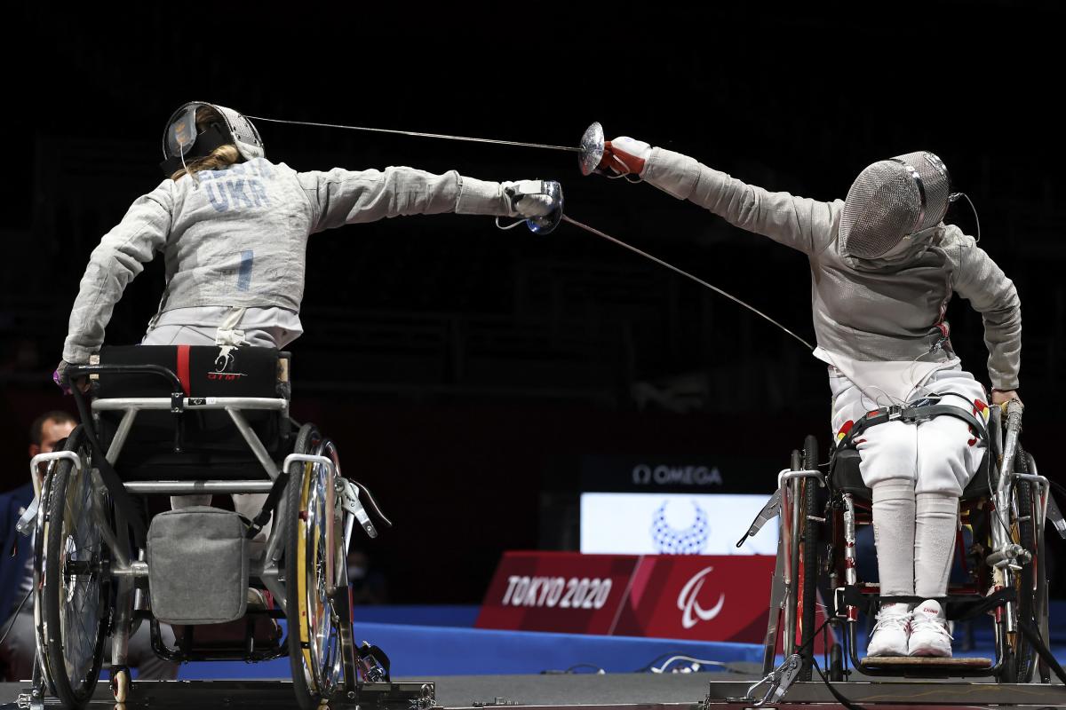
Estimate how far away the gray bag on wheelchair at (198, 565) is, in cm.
432.0
